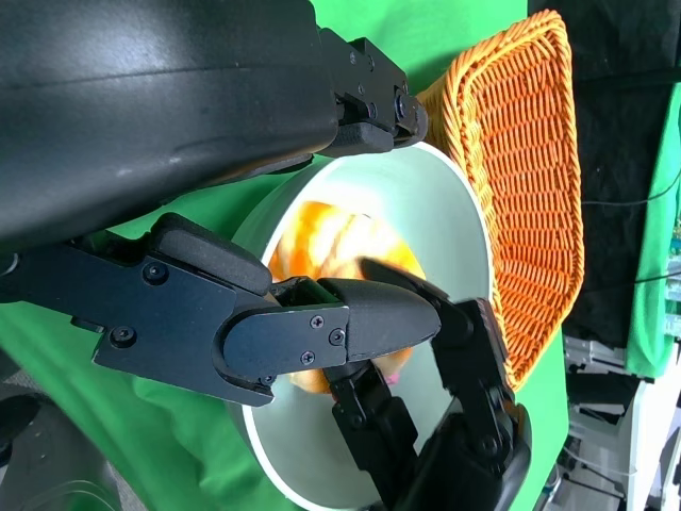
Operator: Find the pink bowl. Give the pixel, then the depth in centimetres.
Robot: I can't find the pink bowl in this picture.
